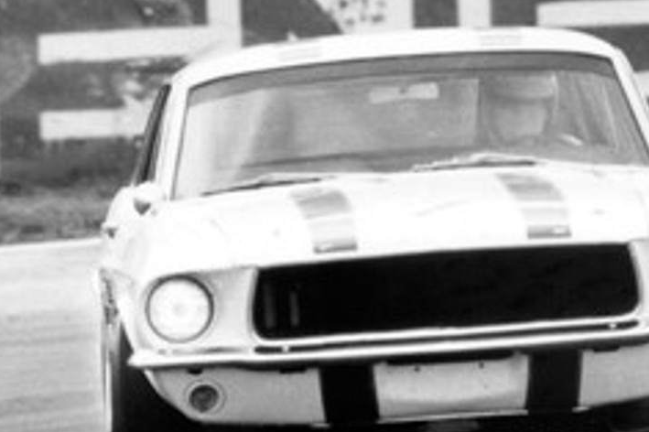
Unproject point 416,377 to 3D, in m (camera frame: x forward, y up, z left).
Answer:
(16.87, -0.39, -0.22)

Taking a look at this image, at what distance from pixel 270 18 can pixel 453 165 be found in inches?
919

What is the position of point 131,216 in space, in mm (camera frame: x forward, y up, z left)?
(19472, -1, 531)

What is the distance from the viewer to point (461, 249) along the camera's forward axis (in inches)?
665

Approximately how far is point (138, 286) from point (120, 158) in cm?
2402

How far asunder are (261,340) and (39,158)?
24.3 meters

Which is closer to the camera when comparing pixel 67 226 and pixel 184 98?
pixel 184 98

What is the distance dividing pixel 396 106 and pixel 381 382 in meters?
2.48

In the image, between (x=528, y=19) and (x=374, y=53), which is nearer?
(x=374, y=53)

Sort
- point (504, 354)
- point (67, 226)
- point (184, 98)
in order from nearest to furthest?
1. point (504, 354)
2. point (184, 98)
3. point (67, 226)

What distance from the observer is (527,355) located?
16.8 meters

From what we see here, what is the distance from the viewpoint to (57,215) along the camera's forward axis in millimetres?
39572

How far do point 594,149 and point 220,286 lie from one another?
223 centimetres

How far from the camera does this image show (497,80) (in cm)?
1942

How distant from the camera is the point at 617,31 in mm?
42467

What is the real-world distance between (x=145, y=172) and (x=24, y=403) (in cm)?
443

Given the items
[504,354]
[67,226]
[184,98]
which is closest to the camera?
[504,354]

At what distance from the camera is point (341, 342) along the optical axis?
16.9 m

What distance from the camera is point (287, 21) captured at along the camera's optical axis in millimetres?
42040

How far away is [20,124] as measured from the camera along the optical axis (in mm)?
41108

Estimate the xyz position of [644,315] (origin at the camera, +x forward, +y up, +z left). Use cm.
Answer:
(1696, -24, -77)

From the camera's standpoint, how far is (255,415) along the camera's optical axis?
1711 centimetres

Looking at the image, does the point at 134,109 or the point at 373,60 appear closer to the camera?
the point at 373,60
